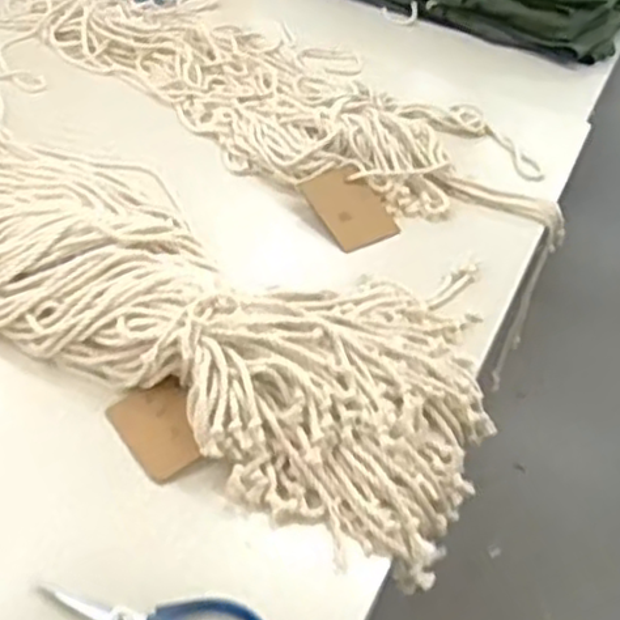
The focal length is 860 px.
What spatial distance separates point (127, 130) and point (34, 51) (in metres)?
0.229

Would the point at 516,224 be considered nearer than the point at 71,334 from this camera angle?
No

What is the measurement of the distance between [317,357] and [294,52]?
681mm

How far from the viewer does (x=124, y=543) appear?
0.721 meters

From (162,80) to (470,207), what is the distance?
47.9cm

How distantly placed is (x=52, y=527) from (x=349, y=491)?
255 millimetres

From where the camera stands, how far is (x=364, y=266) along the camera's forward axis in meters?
1.012

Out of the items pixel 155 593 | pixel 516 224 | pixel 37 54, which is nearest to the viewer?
pixel 155 593

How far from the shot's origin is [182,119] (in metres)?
1.177

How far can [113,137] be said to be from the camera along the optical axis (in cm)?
116.6

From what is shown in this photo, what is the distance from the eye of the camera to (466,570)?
1592mm

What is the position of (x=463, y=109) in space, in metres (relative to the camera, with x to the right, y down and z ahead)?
(0.225, -0.294, 1.247)

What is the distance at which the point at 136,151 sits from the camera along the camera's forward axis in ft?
3.780

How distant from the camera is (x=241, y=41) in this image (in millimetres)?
1288

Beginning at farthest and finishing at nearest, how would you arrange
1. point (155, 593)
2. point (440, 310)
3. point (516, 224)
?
point (516, 224)
point (440, 310)
point (155, 593)

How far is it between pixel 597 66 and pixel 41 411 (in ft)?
3.678

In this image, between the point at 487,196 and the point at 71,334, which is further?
the point at 487,196

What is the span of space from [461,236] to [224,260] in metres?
0.296

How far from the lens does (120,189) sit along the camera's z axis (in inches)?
40.64

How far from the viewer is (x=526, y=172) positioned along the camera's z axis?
1.209 metres

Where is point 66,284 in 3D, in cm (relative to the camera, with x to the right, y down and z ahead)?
(-24.1, -2.5, 84.2)

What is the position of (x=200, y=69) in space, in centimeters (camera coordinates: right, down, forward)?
(-15.9, -34.9, 122.9)

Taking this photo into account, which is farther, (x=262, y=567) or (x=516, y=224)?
(x=516, y=224)
